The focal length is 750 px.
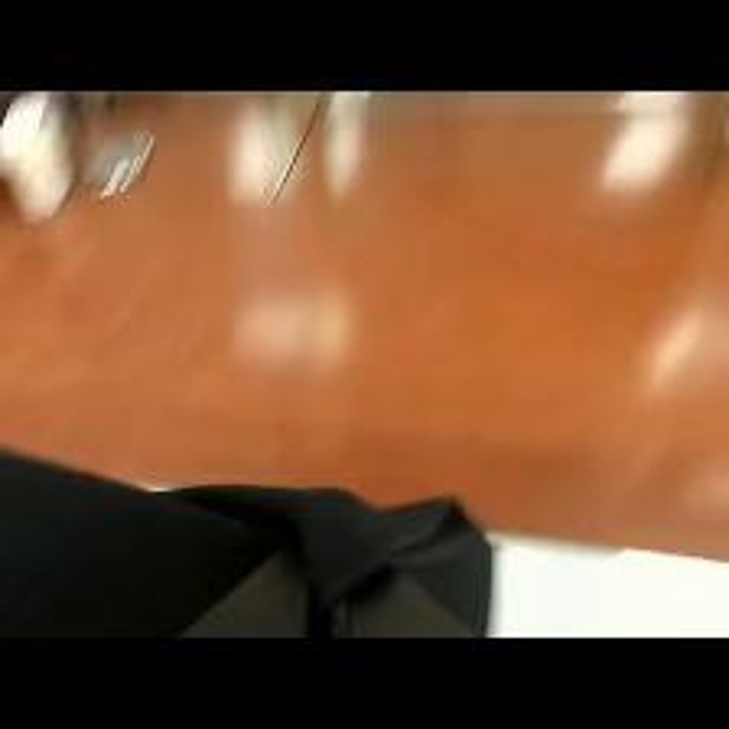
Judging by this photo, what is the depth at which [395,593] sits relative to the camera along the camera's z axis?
15.6 centimetres
